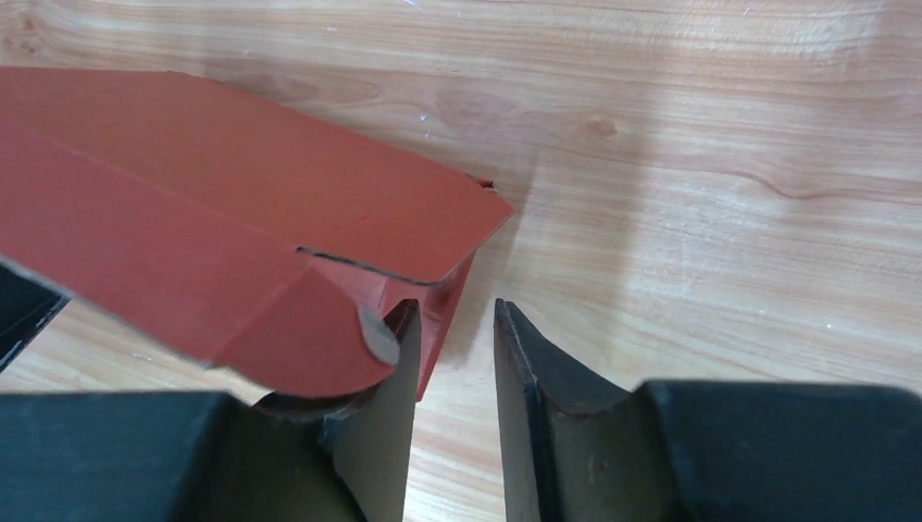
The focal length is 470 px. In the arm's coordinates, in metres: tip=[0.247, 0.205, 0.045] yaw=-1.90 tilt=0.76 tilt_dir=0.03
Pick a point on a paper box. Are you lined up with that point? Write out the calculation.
Paper box: at (241, 225)
Where the gripper would land if it went straight down: (469, 291)
Offset right in the image ≈ -0.014 m
Offset up in the image ≈ 0.035 m
Image right, in the arm's axes = (cos(yaw), sin(yaw)) = (cos(-1.90), sin(-1.90)) = (-0.323, -0.946)
Image up, in the arm's axes = (-sin(yaw), cos(yaw)) = (0.946, -0.323)
Move = offset right × image right + offset up × image up = -0.014 × (-0.323, -0.946) + 0.035 × (0.946, -0.323) = (0.038, 0.002) m
New position = tip + move = (0.247, 0.205) + (0.038, 0.002) = (0.285, 0.207) m
Distance to move = √(0.038² + 0.002²) = 0.038 m
Lined up (within 0.02 m)? 0.038 ≥ 0.02, so no
